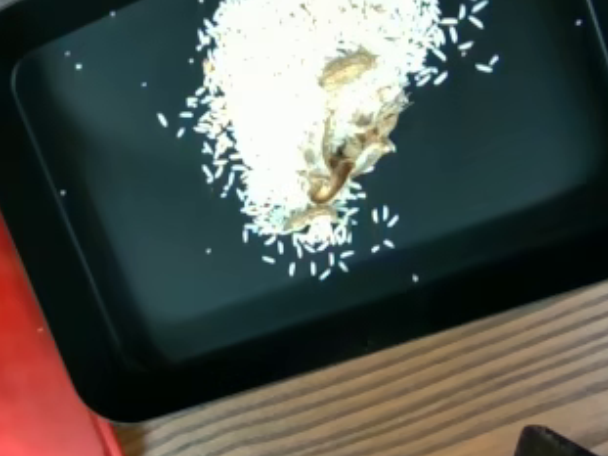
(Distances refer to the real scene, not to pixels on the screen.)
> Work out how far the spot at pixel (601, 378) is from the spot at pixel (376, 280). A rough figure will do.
11 cm
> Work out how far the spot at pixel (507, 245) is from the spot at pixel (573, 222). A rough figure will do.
3 cm
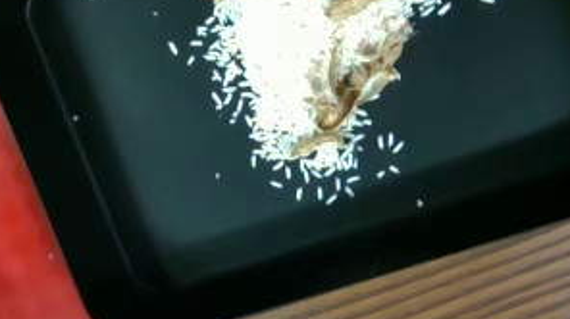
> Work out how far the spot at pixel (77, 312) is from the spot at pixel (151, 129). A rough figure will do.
11 cm
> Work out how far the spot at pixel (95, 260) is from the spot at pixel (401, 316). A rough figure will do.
15 cm
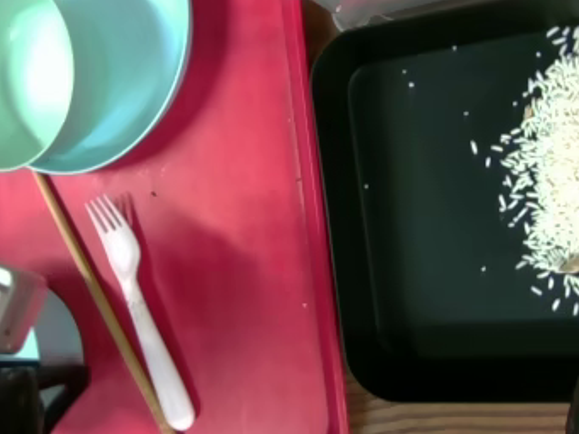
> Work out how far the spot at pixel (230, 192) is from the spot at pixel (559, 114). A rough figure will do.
19 cm
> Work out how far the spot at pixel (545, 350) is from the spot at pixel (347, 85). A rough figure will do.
17 cm
